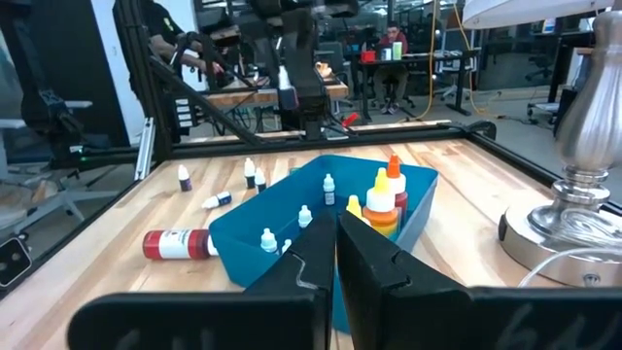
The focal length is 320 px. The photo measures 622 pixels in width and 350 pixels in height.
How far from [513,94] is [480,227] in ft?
15.401

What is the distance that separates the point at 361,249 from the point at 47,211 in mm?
2829

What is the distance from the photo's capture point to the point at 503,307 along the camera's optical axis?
36mm

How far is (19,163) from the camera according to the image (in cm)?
192.6

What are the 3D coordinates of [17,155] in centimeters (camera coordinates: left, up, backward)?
(180.2, 10.7, -193.7)

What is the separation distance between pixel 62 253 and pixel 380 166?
449 mm

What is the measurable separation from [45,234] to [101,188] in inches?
23.61

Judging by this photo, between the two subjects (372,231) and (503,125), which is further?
(503,125)

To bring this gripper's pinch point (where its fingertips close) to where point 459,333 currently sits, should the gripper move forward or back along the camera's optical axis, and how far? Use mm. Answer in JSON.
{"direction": "back", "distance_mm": 70}

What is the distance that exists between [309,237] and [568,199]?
0.354 m

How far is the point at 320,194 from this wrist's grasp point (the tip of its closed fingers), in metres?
0.404

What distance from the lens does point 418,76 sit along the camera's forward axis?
12.730 feet

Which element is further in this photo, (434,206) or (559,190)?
(434,206)

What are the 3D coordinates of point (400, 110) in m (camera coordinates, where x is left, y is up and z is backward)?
(-1.053, 0.730, -3.741)

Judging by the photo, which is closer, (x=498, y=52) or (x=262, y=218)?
(x=262, y=218)

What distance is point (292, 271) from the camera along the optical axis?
6.6cm

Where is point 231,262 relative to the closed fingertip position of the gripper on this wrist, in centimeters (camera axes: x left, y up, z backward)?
(9.1, -7.2, -21.5)

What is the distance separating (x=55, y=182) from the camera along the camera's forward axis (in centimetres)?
231.7

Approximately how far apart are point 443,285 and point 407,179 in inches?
15.35

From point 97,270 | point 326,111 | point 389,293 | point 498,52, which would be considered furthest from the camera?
point 498,52

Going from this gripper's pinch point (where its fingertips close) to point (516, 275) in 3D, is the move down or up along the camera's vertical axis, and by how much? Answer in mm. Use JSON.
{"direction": "down", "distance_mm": 88}

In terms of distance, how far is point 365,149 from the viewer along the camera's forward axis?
2.402 feet

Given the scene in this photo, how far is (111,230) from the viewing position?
47.0 centimetres

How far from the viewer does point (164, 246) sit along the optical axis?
37.8cm

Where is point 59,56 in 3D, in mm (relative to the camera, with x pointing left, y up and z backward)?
(2332, 1074, -2931)

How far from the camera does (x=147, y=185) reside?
624 millimetres

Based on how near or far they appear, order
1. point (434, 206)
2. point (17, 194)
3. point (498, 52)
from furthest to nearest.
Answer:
point (498, 52) → point (17, 194) → point (434, 206)
